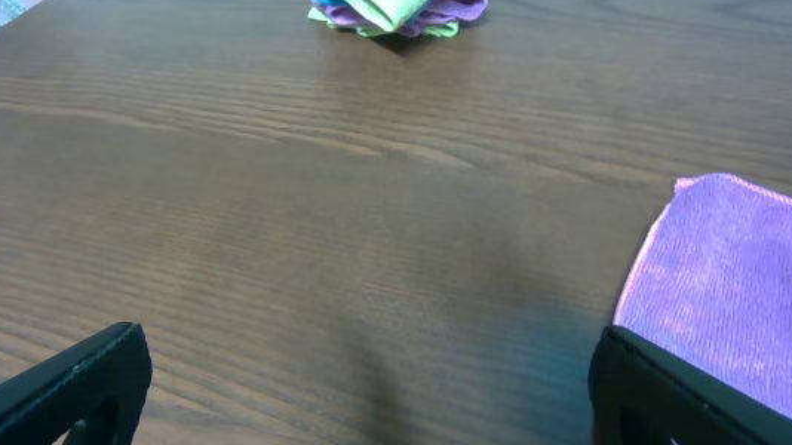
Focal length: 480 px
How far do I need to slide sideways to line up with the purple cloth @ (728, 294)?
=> That's 18.5cm to the right.
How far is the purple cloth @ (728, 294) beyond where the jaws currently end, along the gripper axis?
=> Roughly 12.1cm.
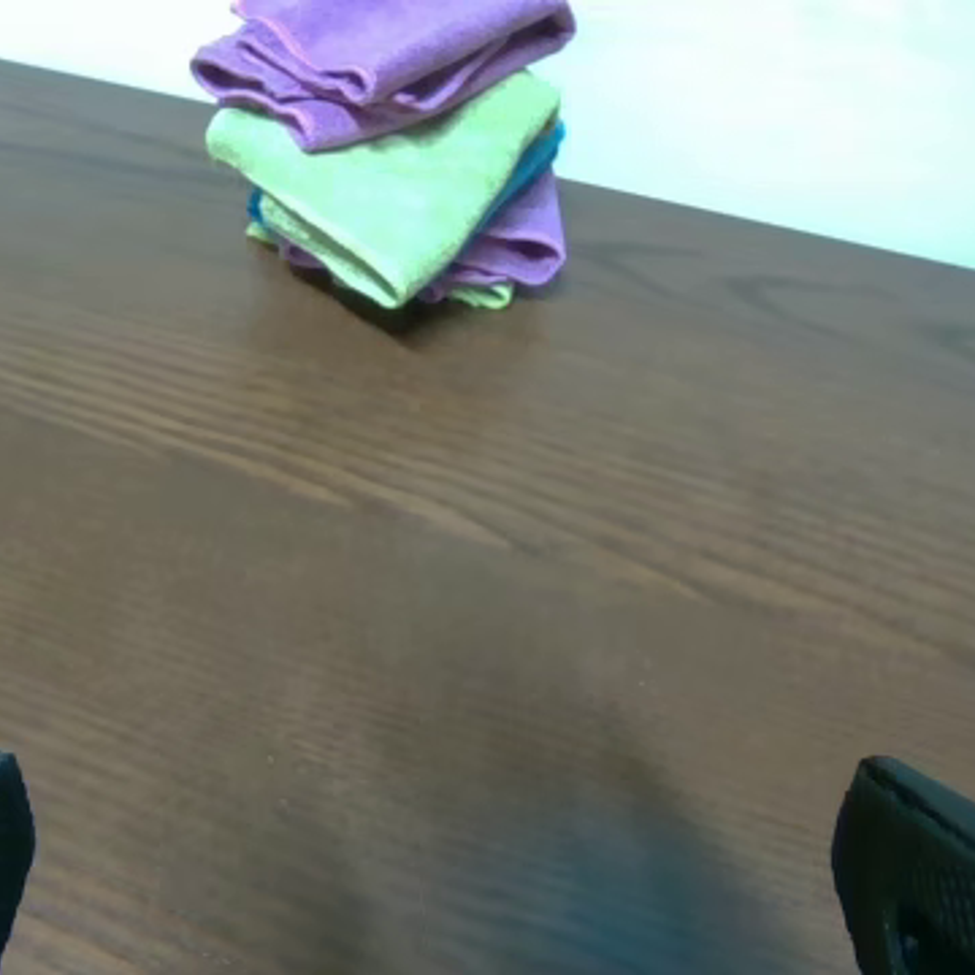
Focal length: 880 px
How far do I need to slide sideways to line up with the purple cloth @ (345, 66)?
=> That's 3.3cm to the left.
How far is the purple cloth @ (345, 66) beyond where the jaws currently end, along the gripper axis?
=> Roughly 32.7cm.
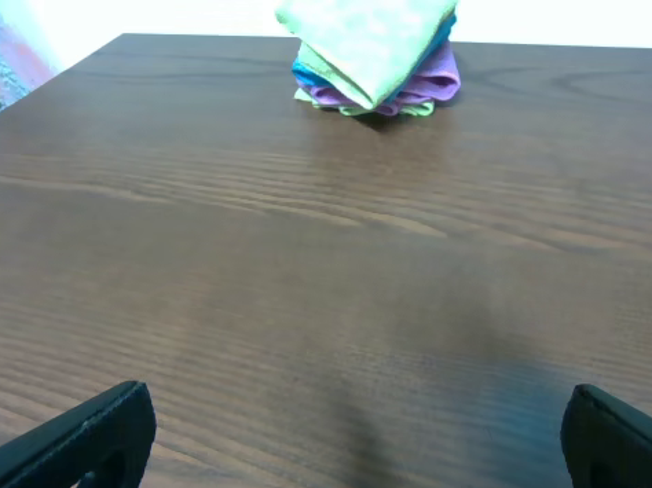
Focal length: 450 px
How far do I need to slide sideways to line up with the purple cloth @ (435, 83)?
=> That's 7.6cm to the right.
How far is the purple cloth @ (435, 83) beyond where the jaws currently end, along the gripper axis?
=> Roughly 37.6cm.
